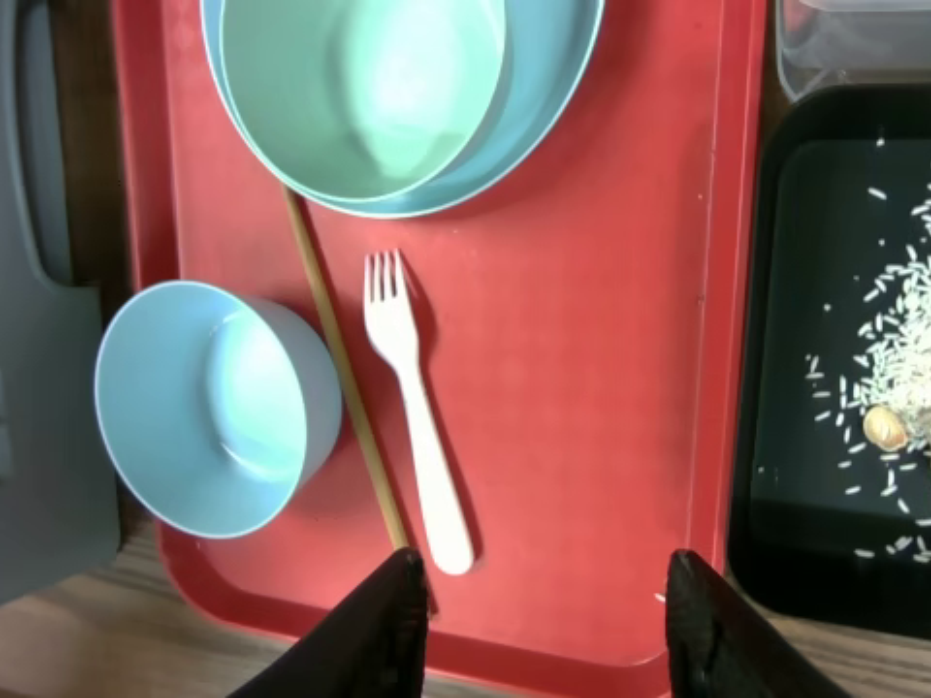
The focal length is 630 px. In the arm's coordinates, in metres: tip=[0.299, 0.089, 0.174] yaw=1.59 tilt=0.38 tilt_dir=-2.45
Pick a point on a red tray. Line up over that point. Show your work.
Red tray: pixel (582, 270)
Going straight down, the gripper lands at: (651, 375)
Gap right in the picture: about -0.030 m
Gap up in the picture: about 0.044 m
Picture right, in the arm's axes = (cos(yaw), sin(yaw)) = (cos(1.59), sin(1.59)) = (-0.019, 1.000)
Picture up, in the arm's axes = (-sin(yaw), cos(yaw)) = (-1.000, -0.019)
Move = gap right * picture right + gap up * picture up = -0.030 * (-0.019, 1.000) + 0.044 * (-1.000, -0.019) = (-0.043, -0.031) m
Goal = tip + move = (0.299, 0.089) + (-0.043, -0.031) = (0.256, 0.058) m
Length of the move = sqrt((-0.043)^2 + (-0.031)^2) = 0.053 m
Already lined up (within 0.02 m)? 0.053 >= 0.02, so no
